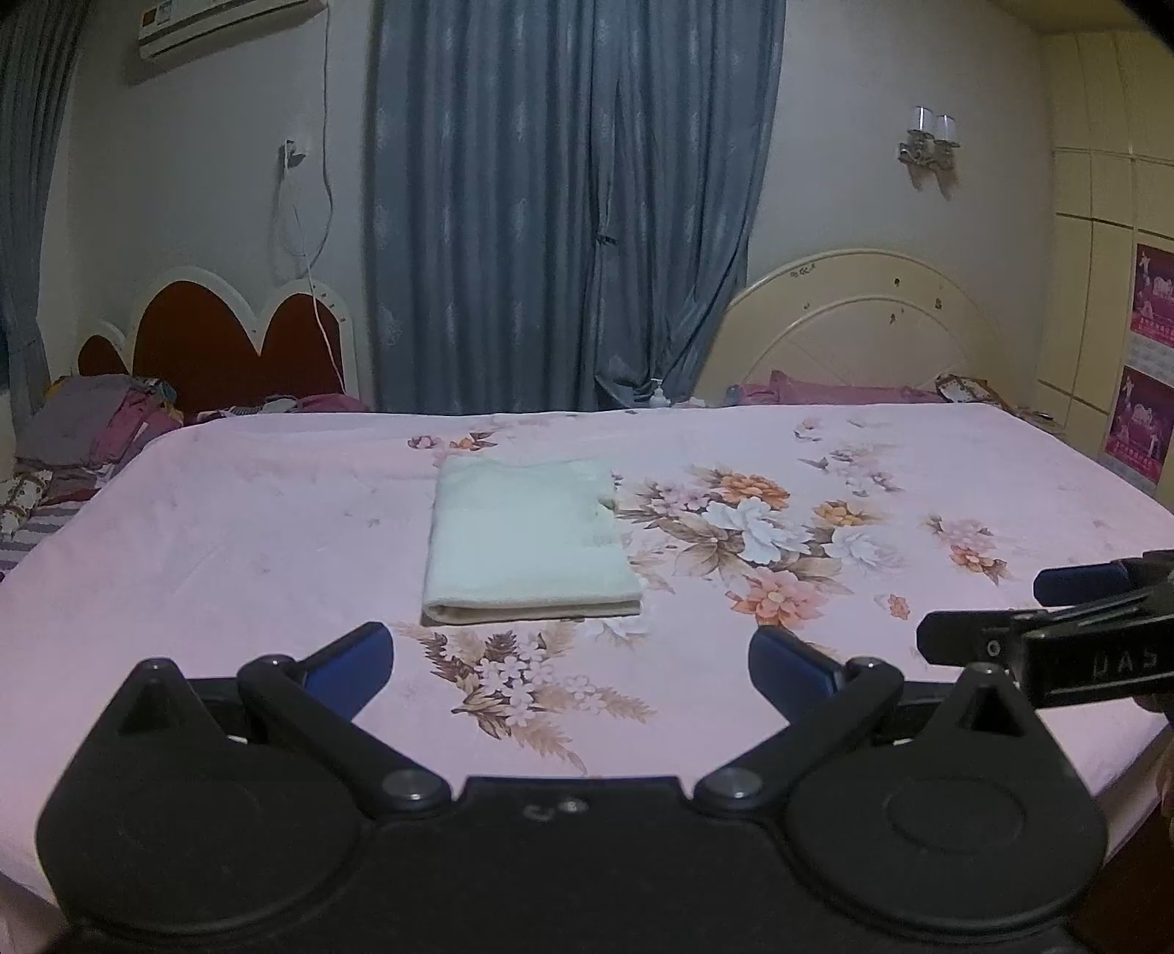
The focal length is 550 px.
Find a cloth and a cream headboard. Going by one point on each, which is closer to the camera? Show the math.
Cloth: at (523, 541), depth ≈ 51.3 cm
Cream headboard: at (858, 316), depth ≈ 187.1 cm
Compare the depths: 51.3 < 187.1
Answer: cloth
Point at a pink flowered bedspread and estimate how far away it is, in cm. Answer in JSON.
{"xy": [246, 538], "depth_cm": 51.0}
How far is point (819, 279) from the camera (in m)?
1.805
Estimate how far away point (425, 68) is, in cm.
131.2
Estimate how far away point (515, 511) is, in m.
0.561
